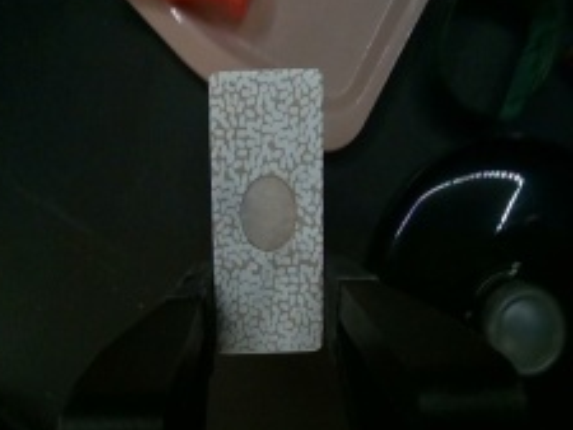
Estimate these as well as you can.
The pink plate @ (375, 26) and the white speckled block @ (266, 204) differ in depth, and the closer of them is the white speckled block.
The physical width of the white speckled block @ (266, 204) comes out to 34 millimetres.
